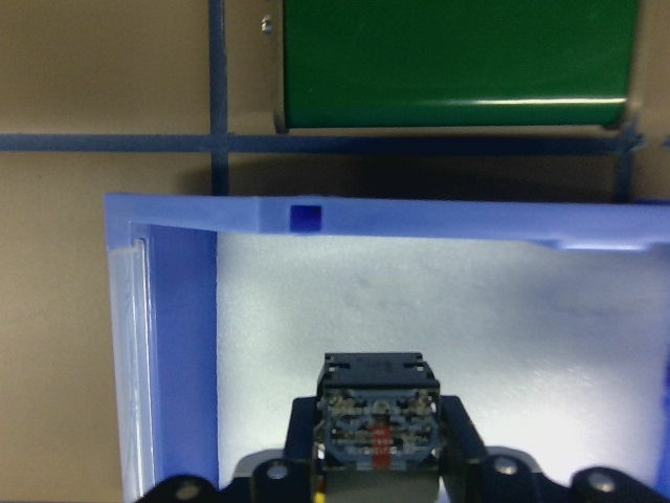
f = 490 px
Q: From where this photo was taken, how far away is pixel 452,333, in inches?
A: I'd estimate 10.8 in.
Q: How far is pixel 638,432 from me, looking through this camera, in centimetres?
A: About 27.3 cm from the camera.
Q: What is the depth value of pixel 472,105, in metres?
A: 0.224 m.
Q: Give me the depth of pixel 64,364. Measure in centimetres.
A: Around 31.0 cm.
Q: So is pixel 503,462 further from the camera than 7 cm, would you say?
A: Yes.
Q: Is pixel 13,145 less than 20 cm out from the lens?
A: No.
